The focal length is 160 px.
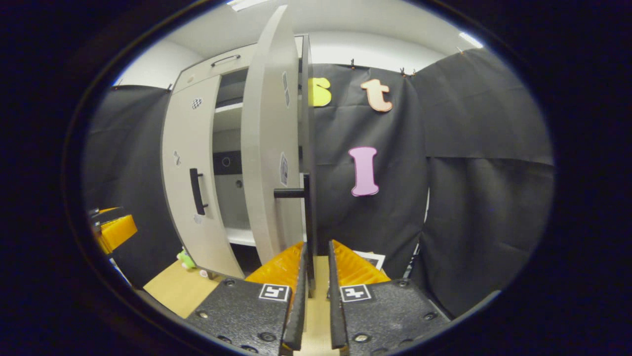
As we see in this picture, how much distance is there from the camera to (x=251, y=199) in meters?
0.114

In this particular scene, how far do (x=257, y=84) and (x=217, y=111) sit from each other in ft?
1.250

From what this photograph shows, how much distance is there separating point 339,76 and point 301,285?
1163mm

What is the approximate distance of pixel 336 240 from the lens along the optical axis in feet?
3.183

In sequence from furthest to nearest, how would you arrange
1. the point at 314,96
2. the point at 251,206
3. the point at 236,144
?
1. the point at 314,96
2. the point at 236,144
3. the point at 251,206

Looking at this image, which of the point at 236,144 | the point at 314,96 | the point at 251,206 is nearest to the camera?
the point at 251,206

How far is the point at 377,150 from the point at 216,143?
0.892 meters

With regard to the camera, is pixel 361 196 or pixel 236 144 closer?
pixel 236 144

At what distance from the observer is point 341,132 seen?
34.85 inches

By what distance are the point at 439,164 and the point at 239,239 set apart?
1.127 m

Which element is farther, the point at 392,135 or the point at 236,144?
the point at 392,135

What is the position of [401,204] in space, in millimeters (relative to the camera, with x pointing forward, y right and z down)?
(927, 555, 173)

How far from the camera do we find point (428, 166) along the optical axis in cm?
87.1

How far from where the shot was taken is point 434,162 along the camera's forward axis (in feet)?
2.638

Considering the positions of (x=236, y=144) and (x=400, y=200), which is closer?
(x=236, y=144)

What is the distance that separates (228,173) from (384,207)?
934 millimetres

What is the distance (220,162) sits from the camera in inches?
26.84

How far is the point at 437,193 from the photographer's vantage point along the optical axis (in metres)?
0.805

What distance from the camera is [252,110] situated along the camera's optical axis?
0.332 feet

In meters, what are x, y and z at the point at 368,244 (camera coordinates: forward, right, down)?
(0.978, 0.352, 0.487)

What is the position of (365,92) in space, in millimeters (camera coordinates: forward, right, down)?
(842, 314, -655)

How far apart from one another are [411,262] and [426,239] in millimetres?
358

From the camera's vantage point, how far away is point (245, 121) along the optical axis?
0.337 feet
